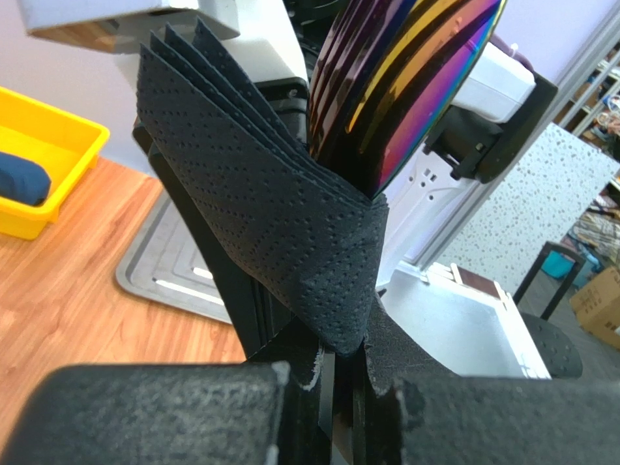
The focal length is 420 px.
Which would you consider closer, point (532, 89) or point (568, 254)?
point (532, 89)

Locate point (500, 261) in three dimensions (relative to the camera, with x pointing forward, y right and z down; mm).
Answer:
(2656, 1244, 191)

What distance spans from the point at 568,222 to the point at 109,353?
2.72 metres

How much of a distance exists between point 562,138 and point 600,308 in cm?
154.1

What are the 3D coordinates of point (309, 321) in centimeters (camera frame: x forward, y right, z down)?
(8.9, 0.0, 1.8)

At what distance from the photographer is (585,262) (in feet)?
5.21

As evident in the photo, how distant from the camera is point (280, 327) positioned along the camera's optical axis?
6.27 inches

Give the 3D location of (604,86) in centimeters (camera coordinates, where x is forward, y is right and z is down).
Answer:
(434.5, 322.5, -160.6)

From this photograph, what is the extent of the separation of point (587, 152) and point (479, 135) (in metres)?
2.35

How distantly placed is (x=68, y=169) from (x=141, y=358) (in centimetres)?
35.5

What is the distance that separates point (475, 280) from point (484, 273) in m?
1.83

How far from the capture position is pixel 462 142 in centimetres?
44.7

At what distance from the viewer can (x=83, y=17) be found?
0.10 m

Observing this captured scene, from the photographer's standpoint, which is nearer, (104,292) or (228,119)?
(228,119)

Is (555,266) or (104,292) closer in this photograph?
(104,292)

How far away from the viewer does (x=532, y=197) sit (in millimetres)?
2426

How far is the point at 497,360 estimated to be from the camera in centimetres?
82.4

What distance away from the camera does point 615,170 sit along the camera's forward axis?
231.9 centimetres

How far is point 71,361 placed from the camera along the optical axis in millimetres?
481

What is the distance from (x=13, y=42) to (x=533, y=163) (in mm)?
2393

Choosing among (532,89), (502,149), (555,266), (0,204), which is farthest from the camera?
(555,266)

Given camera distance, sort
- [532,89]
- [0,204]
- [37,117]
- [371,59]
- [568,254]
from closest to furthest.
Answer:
1. [371,59]
2. [532,89]
3. [0,204]
4. [37,117]
5. [568,254]

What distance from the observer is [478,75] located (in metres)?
0.33
